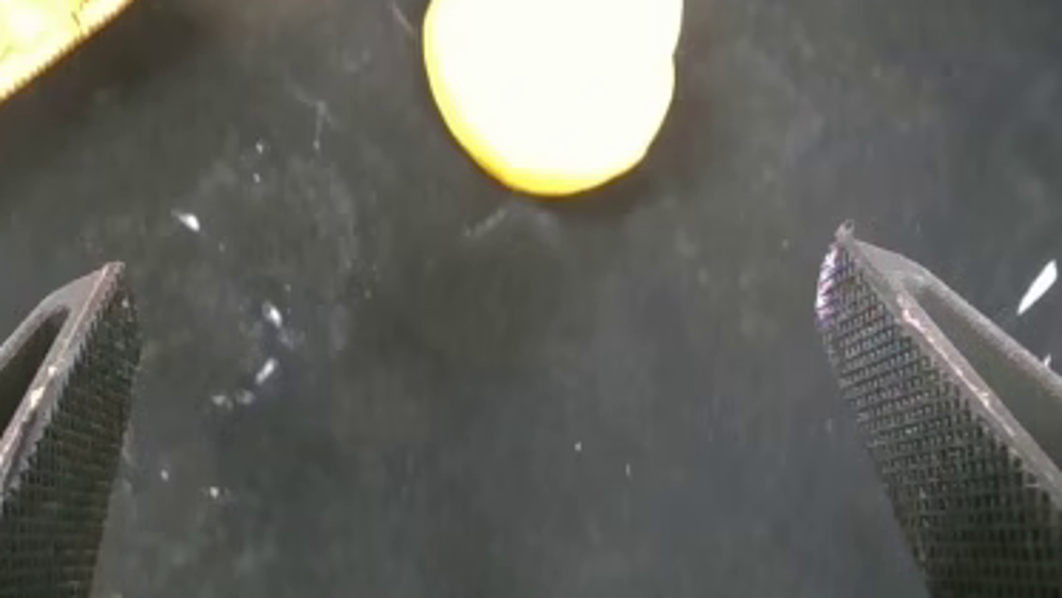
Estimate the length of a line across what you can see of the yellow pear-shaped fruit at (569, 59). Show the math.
True span ≈ 6.7 cm
Endpoints: (429, 65), (674, 56)
Span in pixels = √((674 − 429)² + (65 − 56)²) = 245 px
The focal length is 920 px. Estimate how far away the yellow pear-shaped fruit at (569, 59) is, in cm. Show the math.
Depth = focal length × true span / span in pixels = 920 × 6.7 / 245 = 25.2 cm
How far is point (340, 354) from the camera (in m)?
0.26
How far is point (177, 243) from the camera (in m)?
0.26
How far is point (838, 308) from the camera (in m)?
0.12
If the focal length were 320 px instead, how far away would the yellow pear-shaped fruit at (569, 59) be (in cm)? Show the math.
Depth = focal length × true span / span in pixels = 320 × 6.7 / 245 = 8.8 cm
